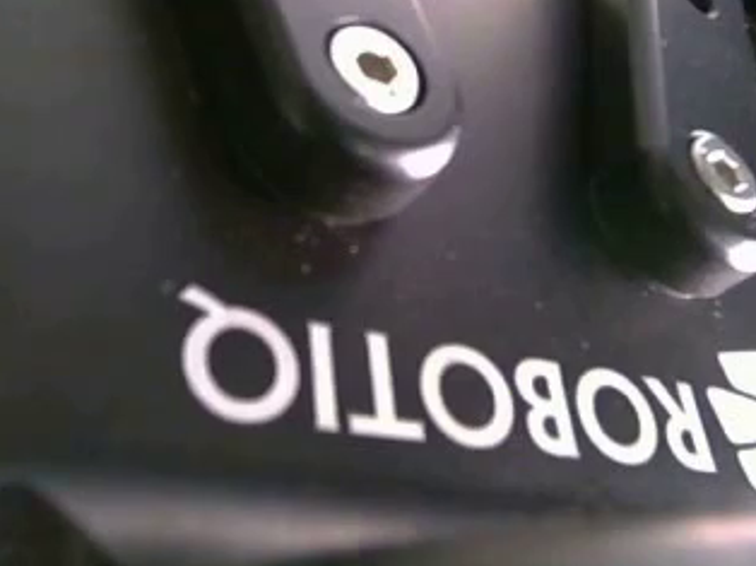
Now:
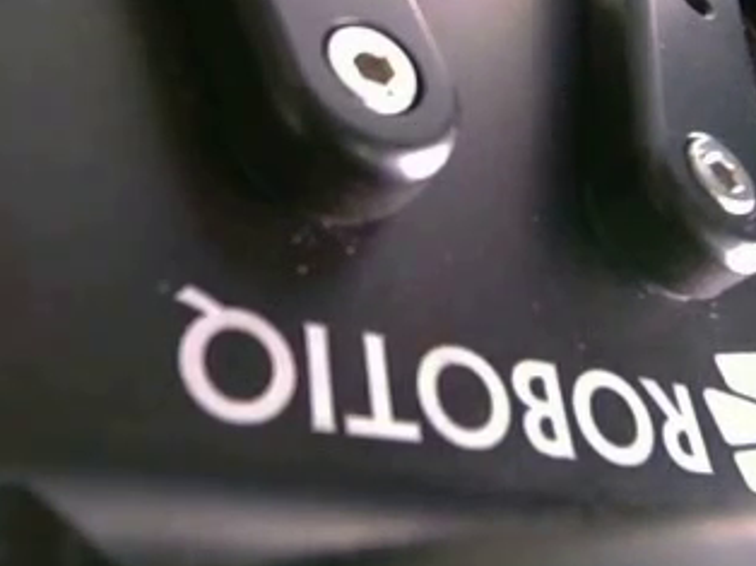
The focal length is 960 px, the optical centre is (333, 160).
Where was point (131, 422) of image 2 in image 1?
on the gripper
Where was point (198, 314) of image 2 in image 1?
moved
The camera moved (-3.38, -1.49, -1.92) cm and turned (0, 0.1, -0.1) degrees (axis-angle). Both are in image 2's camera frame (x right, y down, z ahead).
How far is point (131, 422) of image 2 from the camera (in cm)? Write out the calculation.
Match in image 1: it moves with the camera, so can't triangulate
Depth by eye ≈ 6.0 cm
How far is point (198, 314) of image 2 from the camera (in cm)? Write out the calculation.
Match in image 1: it moved, so can't triangulate
Depth by eye ≈ 6.7 cm
